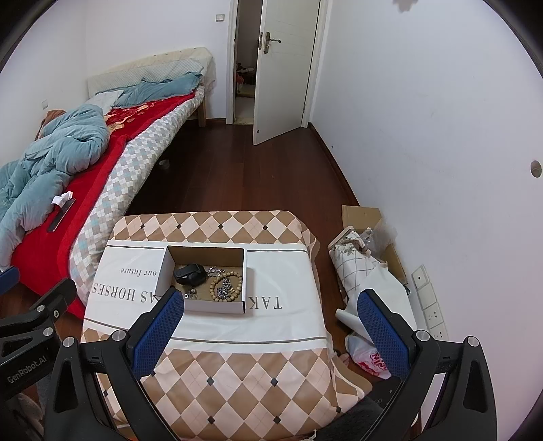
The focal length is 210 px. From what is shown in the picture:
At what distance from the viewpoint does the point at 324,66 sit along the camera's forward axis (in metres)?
1.600

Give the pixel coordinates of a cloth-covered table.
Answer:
[238,373]

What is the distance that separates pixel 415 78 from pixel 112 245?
4.427 feet

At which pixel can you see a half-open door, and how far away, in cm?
[285,68], 147.0 cm

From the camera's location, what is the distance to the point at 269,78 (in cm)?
142.4

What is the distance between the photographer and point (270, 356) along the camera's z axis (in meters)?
0.361

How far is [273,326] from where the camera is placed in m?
0.405

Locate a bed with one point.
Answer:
(68,190)

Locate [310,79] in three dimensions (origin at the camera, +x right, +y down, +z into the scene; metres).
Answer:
(0.427, -1.625, 1.798)

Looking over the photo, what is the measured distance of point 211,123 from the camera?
214.1 cm

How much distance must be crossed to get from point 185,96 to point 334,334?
1.966 metres

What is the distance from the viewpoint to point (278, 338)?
0.387 m

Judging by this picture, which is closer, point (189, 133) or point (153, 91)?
point (153, 91)

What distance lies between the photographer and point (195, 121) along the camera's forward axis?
2072 mm

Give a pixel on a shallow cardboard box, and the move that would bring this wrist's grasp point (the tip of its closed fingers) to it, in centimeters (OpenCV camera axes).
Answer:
(230, 265), offset (-9.4, 4.6, 35.7)

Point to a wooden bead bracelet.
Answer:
(226, 287)

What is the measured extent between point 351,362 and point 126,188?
1143 mm

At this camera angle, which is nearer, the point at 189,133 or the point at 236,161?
the point at 236,161

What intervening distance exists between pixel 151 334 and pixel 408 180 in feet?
3.388

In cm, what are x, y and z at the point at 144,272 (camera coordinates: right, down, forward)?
(-31.5, 10.6, 44.9)

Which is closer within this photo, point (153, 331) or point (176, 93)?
point (153, 331)

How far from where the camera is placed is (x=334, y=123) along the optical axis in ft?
5.246
